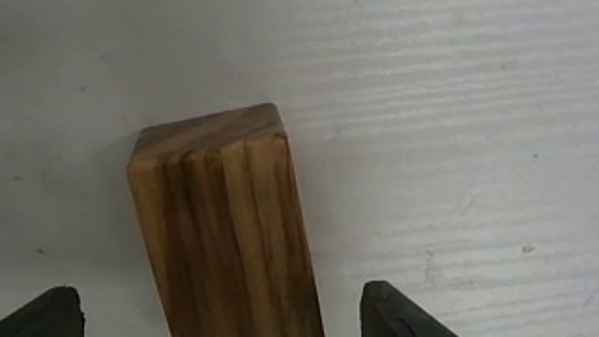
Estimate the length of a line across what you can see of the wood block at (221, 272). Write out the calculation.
True size: about 2.9 cm
Opposite edges: (157, 286), (310, 255)
Size in the image = sqrt((310 - 157)^2 + (286 - 255)^2) = 156 px
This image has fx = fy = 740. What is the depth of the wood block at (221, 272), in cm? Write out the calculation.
Distance = focal length * true size / size in the image = 740 * 2.9 / 156 = 13.8 cm
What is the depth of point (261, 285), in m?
0.140
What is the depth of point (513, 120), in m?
0.162
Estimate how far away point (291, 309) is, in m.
0.142
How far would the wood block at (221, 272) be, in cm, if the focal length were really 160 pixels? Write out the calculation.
Distance = focal length * true size / size in the image = 160 * 2.9 / 156 = 3.0 cm
